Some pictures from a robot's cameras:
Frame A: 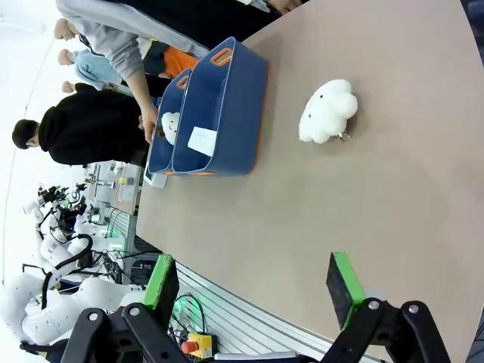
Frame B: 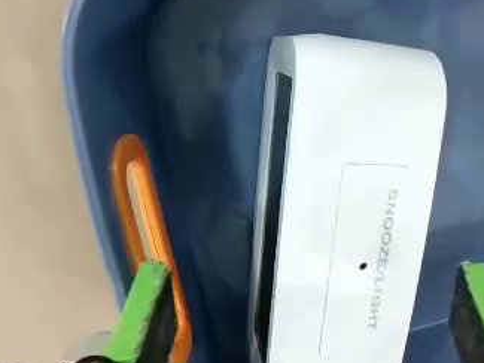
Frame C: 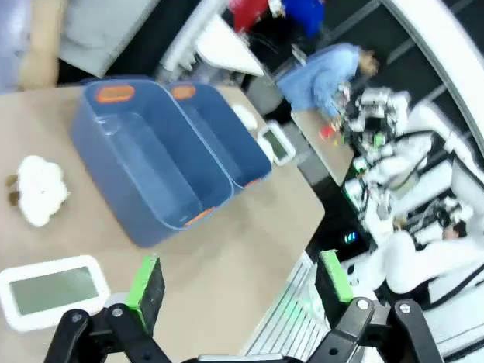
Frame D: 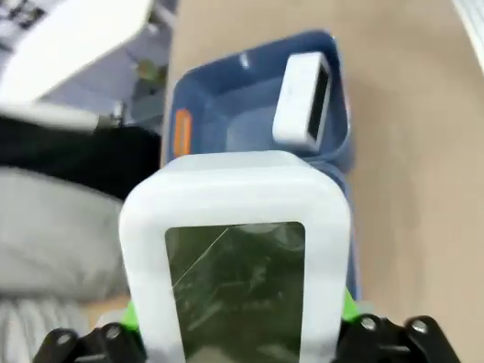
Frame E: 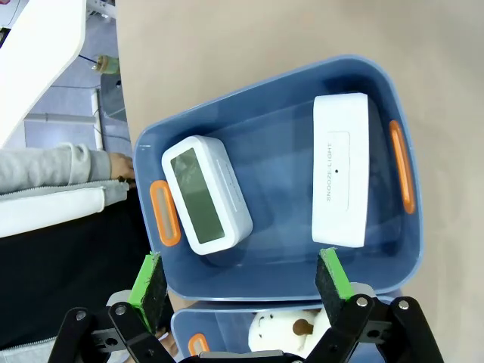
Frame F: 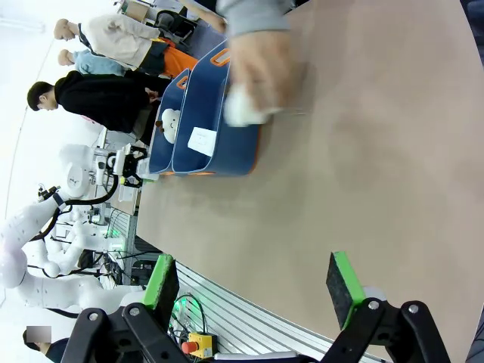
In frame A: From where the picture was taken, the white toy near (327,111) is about 34.2 cm away.
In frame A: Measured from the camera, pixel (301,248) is 39.3 cm away.
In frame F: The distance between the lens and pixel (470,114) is 21.6 cm.
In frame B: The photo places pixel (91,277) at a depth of 25.8 cm.
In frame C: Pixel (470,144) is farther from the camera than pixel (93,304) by 256.8 cm.
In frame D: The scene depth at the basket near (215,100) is 60.9 cm.
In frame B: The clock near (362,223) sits 16.3 cm from the camera.
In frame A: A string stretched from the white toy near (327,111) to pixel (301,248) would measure 20.0 cm.
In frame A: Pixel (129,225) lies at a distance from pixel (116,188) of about 50.8 cm.
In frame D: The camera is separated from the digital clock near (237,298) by 9.5 cm.
